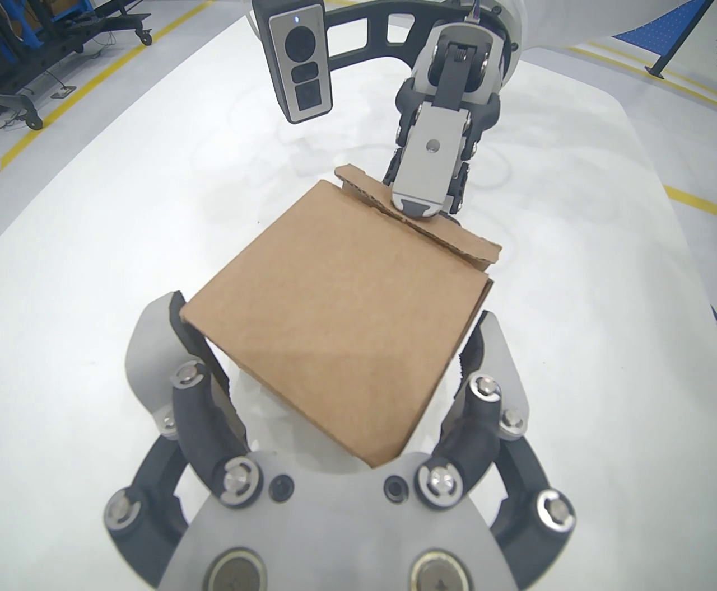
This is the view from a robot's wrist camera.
**I want to know how far the carton at pixel column 337, row 314 is from the camera. In meters, please. Number only.**
0.093

**What distance separates the surface at column 103, row 209 from the carton at pixel column 337, row 314 (meters)? Number only.**
0.228

**Where along the depth axis is the surface at column 261, row 421, counting from the camera (meters)? Number only.**
0.146

**Checking: how far is the surface at column 95, row 411 from my camera right now (meters)? Number only.**
0.141

